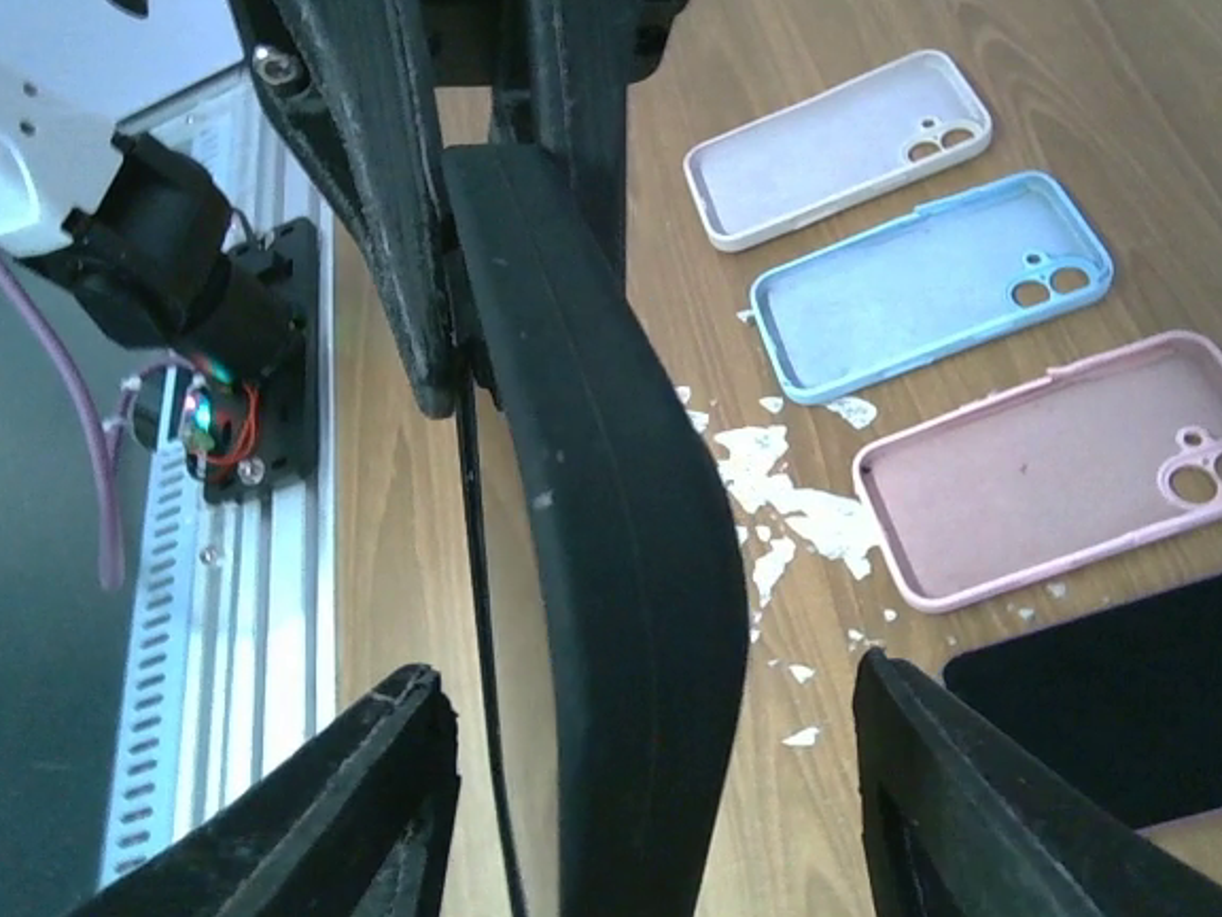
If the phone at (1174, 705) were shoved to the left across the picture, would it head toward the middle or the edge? The middle
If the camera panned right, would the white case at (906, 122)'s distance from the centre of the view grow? No
